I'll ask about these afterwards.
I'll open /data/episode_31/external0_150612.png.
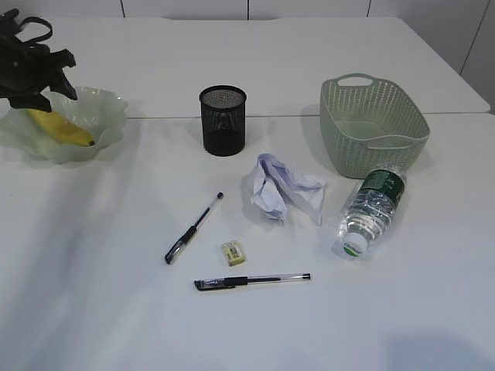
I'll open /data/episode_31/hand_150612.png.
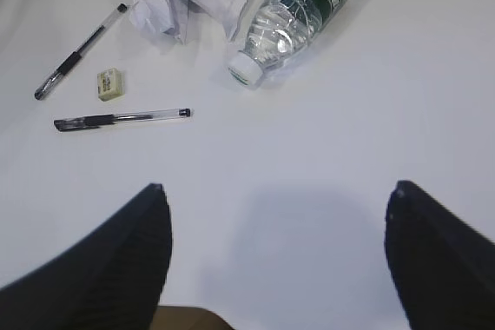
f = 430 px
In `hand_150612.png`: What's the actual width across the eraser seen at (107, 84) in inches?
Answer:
1.1 inches.
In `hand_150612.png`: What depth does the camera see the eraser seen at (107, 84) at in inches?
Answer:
18.1 inches.
